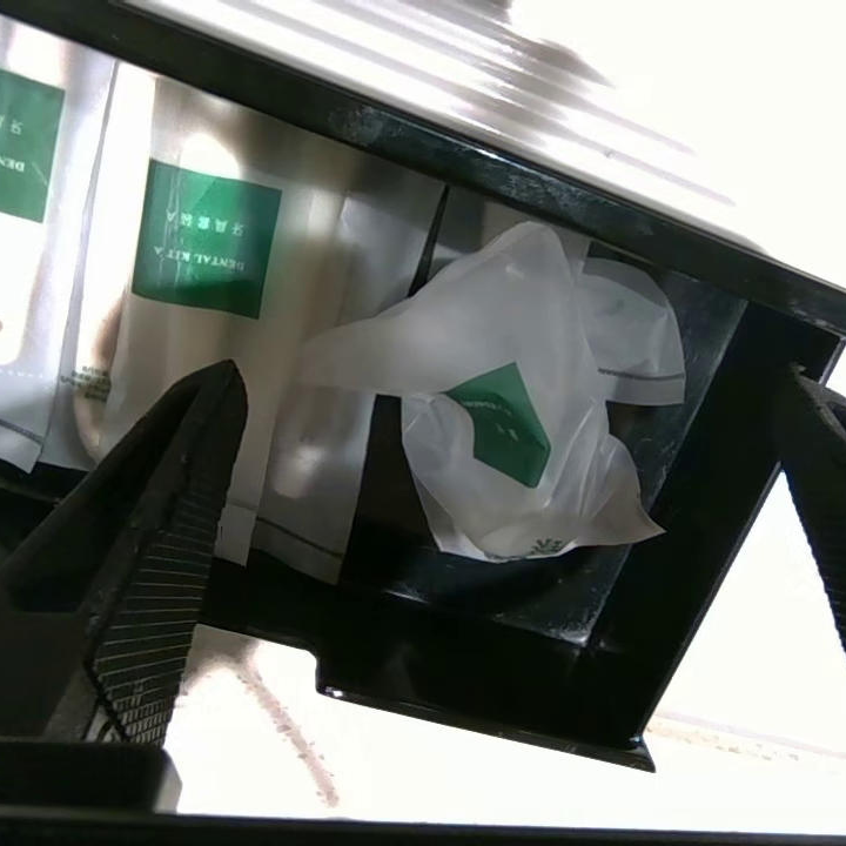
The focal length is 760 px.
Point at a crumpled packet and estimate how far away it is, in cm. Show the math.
Position in the image: (517, 411)
Edges: (423, 288), (515, 558)
Size in pixels = √((515 - 423)² + (558 - 288)²) = 285 px
Actual size ≈ 6.7 cm
Distance from the camera = focal length · actual size / size in pixels = 760 · 6.7 / 285 = 17.9 cm
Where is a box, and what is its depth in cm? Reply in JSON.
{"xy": [504, 695], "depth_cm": 18.6}
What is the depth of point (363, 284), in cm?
17.0
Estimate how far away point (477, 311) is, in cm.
16.3
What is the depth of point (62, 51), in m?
0.15
